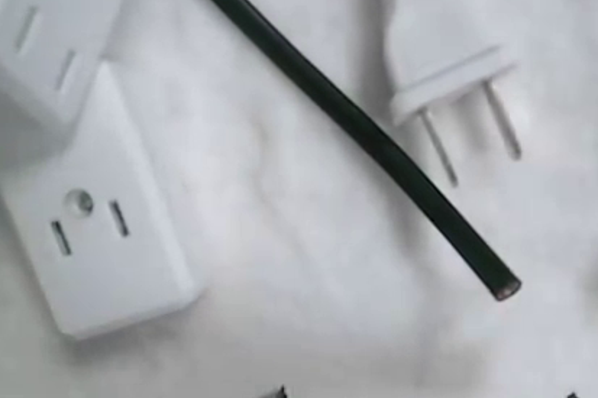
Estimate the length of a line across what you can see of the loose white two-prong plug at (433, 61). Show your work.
True size ≈ 2.3 cm
Edges: (387, 68), (507, 52)
Apparent size = √((507 - 387)² + (68 - 52)²) = 121 px
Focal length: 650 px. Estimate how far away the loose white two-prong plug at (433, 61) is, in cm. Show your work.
Distance from the camera = focal length · true size / apparent size = 650 · 2.3 / 121 = 12.4 cm
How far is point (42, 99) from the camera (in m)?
0.101
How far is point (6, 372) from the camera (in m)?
0.155
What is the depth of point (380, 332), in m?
0.141
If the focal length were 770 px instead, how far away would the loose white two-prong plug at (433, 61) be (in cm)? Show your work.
Distance from the camera = focal length · true size / apparent size = 770 · 2.3 / 121 = 14.6 cm
